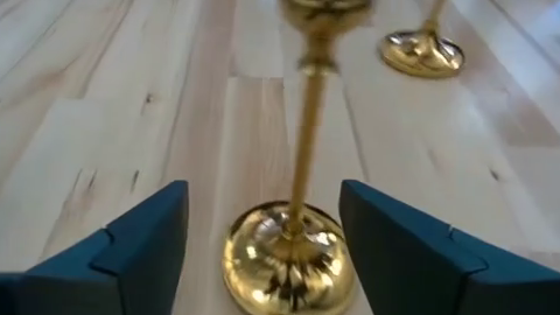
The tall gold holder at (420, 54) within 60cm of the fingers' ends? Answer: yep
